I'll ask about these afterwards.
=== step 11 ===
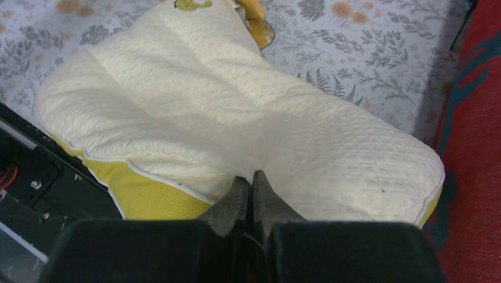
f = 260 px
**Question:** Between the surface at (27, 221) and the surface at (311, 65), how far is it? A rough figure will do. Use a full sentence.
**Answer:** The surface at (311, 65) and the surface at (27, 221) are 55 cm apart.

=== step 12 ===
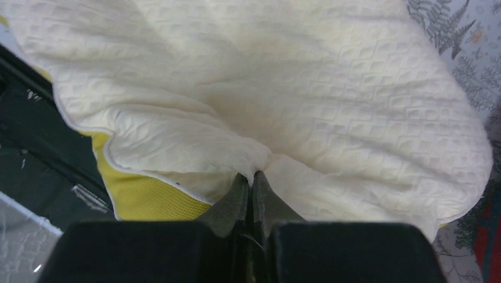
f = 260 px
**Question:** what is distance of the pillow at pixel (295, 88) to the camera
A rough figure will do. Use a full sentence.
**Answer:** Along the camera's viewing axis, the pillow at pixel (295, 88) is 23 cm out.

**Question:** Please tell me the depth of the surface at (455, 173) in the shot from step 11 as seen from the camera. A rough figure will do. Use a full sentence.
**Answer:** The surface at (455, 173) in the shot from step 11 has a depth from the camera of 33 cm.

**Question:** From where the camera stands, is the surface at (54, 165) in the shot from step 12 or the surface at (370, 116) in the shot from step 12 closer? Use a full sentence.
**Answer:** Looking at the surface at (54, 165) in the shot from step 12 and the surface at (370, 116) in the shot from step 12, the camera sits closer to the surface at (370, 116) in the shot from step 12.

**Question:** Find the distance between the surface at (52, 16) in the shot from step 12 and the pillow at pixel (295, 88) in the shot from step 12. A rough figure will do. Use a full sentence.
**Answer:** From the surface at (52, 16) in the shot from step 12 to the pillow at pixel (295, 88) in the shot from step 12 it is 19 cm.

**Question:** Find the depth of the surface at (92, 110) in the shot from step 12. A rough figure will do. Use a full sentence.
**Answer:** The surface at (92, 110) in the shot from step 12 lies at roughly 18 cm from the camera.

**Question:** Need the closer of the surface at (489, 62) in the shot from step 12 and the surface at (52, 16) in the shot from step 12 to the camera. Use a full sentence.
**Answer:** Of the two, the surface at (489, 62) in the shot from step 12 and the surface at (52, 16) in the shot from step 12, the one nearest the camera is the surface at (52, 16) in the shot from step 12.

